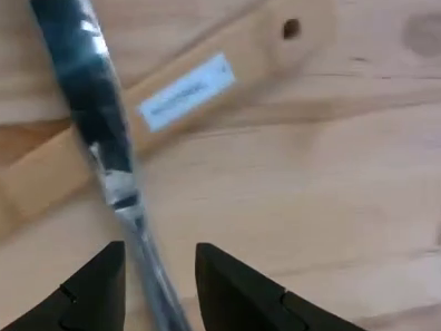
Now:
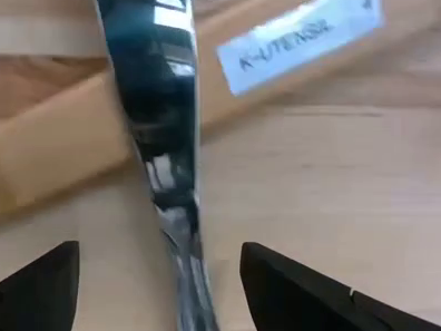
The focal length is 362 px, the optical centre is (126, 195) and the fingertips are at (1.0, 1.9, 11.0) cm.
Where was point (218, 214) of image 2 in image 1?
[158, 209]
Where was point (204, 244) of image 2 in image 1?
[152, 232]
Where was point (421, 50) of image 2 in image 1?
[272, 89]
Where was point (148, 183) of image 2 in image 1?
[108, 195]
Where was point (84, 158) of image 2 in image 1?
[62, 183]
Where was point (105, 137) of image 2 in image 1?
[74, 168]
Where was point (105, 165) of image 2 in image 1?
[75, 186]
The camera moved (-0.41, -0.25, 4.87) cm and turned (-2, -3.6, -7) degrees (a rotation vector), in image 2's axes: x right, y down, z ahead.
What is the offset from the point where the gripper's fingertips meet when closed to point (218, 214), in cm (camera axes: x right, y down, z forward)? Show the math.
Match in image 1: (158, 209)
Lens distortion: small
With the camera's turn undone = (158, 209) rotated by (2, 3.6, 7) degrees = (180, 202)
Shift in x = 180 - 218 = -38 px
Pixels from centre = 180 - 126 = 54 px
Depth = (focal length × move right - pixels from centre × move ahead) / shift = (362 × (-0.41) - 54 × 4.87) / (-38) = (-148.42 - 262.98) / (-38) = -411.4 / (-38) = 10.8 cm
Right of the camera = (x - centre x) × depth / focal length = (218 - 126) × 10.8 / 362 = 2.7 cm
Down from the camera = (y - centre y) × depth / focal length = (214 - 195) × 10.8 / 362 = 0.6 cm
From the fingertips = (right, down, depth) - fingertips = (2.7, 0.6, 10.8) - (1.0, 1.9, 11.0) = (1.7, -1.3, -0.2) cm
Would closing now pinch that exact spot? maybe
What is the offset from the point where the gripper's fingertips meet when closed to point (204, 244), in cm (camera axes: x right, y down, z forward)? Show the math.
Match in image 1: (152, 232)
Lens distortion: small
With the camera's turn undone = (152, 232) rotated by (2, 3.6, 7) degrees = (171, 224)
Shift in x = 171 - 204 = -33 px
Pixels from centre = 171 - 126 = 45 px
Depth = (focal length × move right - pixels from centre × move ahead) / shift = (362 × (-0.41) - 45 × 4.87) / (-33) = (-148.42 - 219.15) / (-33) = -367.57 / (-33) = 11.1 cm
Right of the camera = (x - centre x) × depth / focal length = (204 - 126) × 11.1 / 362 = 2.4 cm
Down from the camera = (y - centre y) × depth / focal length = (244 - 195) × 11.1 / 362 = 1.5 cm
From the fingertips = (right, down, depth) - fingertips = (2.4, 1.5, 11.1) - (1.0, 1.9, 11.0) = (1.4, -0.4, 0.1) cm
Would closing now pinch that exact spot? yes
